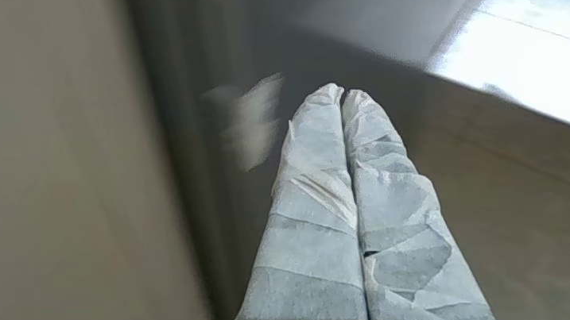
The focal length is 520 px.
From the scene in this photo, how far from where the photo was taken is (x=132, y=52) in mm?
413

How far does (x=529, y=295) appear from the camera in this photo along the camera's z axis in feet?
3.303

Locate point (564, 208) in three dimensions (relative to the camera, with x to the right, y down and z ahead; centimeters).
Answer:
(60.9, 10.5, 111.6)

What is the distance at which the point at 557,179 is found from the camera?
3.810 ft

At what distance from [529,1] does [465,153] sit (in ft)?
2.159

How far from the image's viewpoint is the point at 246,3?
394 mm

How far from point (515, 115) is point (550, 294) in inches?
18.38

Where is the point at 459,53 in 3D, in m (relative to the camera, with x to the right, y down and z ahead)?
(0.483, -0.296, 1.414)

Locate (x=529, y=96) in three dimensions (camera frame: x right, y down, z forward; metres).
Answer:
(0.630, -0.165, 1.313)

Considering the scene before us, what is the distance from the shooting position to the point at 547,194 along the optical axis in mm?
1140

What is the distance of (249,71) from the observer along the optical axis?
0.450 m

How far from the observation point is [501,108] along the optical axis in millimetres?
1295

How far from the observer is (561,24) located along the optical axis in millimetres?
1479

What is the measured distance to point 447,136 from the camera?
124.6 centimetres
